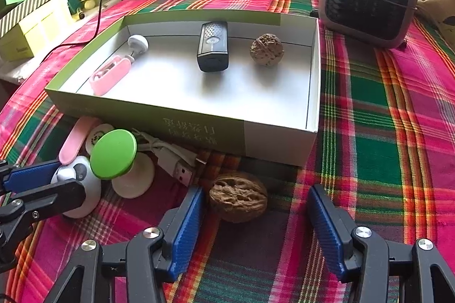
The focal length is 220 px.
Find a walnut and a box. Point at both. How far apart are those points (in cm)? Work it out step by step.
Walnut: at (238, 197), depth ~ 10.2 cm
Box: at (249, 109), depth ~ 16.4 cm
Offset across the image ~ 4.8 cm
Depth offset = 16.4 - 10.2 = 6.2 cm
Straight-line distance = sqrt(offset across the image**2 + depth offset**2) = sqrt(4.8**2 + 6.2**2) = 7.8 cm
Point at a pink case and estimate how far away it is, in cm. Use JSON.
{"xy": [117, 66], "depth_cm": 18.4}
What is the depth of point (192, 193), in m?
0.106
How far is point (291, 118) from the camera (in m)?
0.158
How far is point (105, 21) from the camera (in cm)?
31.7
